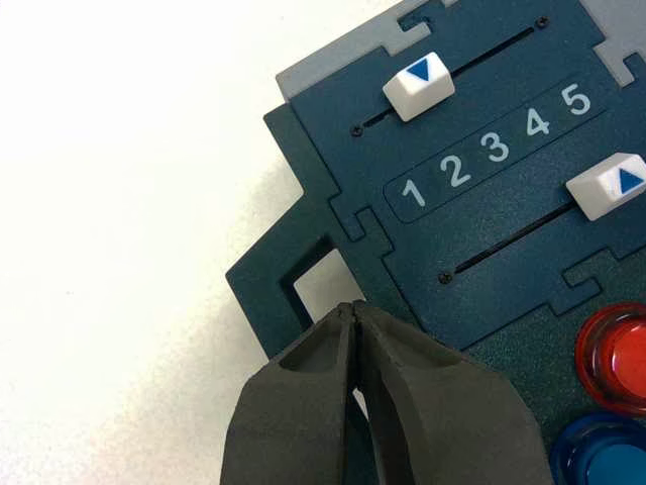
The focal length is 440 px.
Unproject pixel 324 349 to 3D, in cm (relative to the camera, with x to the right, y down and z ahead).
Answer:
(0.0, 2.4, 10.0)

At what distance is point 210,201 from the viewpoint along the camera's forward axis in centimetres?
23.0

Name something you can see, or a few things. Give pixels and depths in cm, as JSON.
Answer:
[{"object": "sliders", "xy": [417, 85], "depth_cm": 13.2}]

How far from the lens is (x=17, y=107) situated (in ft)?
0.808

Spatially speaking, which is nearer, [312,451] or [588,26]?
[312,451]

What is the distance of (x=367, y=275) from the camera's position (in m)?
0.142

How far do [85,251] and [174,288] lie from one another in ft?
0.175

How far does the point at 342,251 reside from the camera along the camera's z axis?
5.65 inches

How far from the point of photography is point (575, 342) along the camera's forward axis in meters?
0.133

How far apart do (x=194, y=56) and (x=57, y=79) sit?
80mm

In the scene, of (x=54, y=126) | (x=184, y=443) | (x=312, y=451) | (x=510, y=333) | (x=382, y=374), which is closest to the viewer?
(x=312, y=451)

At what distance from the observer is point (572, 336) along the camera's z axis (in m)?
0.134

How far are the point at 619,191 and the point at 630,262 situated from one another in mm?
27

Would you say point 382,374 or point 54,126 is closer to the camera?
point 382,374

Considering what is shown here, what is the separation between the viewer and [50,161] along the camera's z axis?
0.241m

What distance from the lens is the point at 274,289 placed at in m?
0.145

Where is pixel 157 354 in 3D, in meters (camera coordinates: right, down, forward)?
(-0.085, 0.057, 0.224)

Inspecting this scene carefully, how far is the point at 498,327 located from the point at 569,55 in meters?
0.093
